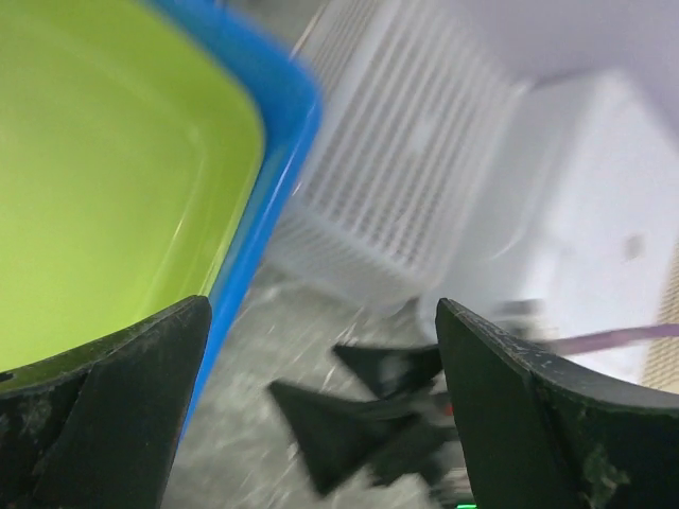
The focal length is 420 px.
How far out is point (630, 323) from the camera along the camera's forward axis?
53.5 cm

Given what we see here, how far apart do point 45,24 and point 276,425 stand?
0.437 m

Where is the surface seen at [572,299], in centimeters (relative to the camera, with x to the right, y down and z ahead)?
(27.2, 4.9, 47.8)

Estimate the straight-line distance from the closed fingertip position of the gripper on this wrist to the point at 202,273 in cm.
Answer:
23.6

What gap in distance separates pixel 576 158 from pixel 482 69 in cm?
15.4

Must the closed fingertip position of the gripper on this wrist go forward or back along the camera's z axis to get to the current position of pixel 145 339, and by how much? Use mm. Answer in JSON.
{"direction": "back", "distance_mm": 53}

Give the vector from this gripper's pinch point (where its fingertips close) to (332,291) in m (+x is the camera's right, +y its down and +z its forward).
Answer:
(-0.008, 0.022, 0.352)

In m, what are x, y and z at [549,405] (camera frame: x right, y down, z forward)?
(0.040, 0.028, 0.078)

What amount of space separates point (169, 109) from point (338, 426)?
0.325 metres

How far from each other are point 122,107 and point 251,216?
165mm

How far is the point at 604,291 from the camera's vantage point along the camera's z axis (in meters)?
0.508

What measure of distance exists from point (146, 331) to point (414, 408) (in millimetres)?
166

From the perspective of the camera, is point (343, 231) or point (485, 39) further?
point (485, 39)

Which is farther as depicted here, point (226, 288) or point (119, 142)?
point (119, 142)

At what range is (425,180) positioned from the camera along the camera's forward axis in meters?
0.437

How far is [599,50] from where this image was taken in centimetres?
51.9

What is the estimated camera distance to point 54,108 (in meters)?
0.346

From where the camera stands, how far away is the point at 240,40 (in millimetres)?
322

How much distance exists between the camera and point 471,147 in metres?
0.466

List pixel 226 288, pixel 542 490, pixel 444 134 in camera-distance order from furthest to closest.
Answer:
1. pixel 444 134
2. pixel 226 288
3. pixel 542 490

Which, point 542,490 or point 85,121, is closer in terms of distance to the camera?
point 542,490

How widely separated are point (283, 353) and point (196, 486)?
0.530ft

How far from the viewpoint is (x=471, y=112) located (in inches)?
18.34

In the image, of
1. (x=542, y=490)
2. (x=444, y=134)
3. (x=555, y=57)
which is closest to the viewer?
(x=542, y=490)

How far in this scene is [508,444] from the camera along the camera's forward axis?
0.308ft

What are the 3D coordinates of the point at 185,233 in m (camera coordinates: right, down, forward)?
(-0.148, -0.023, 0.401)

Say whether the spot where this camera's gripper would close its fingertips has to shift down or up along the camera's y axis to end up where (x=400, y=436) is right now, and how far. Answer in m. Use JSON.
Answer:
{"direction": "down", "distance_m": 0.080}
